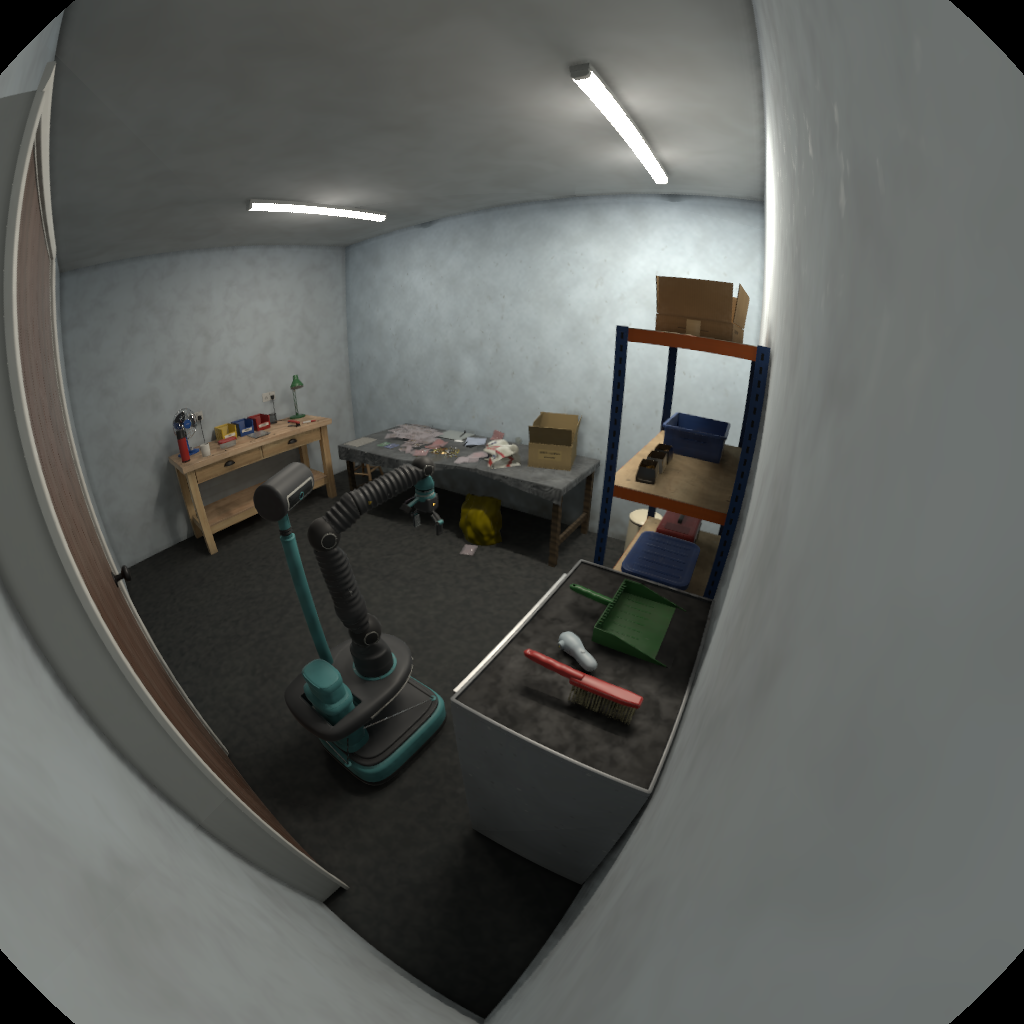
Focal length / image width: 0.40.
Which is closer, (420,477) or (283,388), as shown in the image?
(420,477)

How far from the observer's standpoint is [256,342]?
3.107 metres

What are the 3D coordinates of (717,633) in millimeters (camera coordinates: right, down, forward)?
(413, 244, 719)

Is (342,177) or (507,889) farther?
(342,177)

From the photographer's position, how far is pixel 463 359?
10.865 ft

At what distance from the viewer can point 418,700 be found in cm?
154.9

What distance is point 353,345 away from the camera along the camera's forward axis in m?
3.990

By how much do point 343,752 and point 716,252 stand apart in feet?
10.808

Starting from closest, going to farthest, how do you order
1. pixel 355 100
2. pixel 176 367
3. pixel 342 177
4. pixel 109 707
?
pixel 109 707 → pixel 355 100 → pixel 342 177 → pixel 176 367

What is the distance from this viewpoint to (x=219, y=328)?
2.731 metres

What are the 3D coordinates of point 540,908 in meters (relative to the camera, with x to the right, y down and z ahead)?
(0.095, 1.324, 0.892)

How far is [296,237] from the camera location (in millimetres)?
2782

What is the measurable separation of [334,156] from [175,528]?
329.7 centimetres

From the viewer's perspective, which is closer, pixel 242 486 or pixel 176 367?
pixel 176 367

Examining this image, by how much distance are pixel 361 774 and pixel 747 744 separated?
5.083 ft

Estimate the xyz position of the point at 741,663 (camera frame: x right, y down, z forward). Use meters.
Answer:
(0.228, 0.151, 0.340)

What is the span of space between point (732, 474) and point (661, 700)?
38.96 inches

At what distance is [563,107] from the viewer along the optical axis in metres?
1.061

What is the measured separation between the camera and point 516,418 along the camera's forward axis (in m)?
3.258

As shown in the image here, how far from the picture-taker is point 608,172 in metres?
1.743

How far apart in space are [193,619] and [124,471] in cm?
157.7

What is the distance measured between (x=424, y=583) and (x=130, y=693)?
2230 mm

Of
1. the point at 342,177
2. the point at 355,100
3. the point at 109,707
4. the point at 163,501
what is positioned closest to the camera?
the point at 109,707
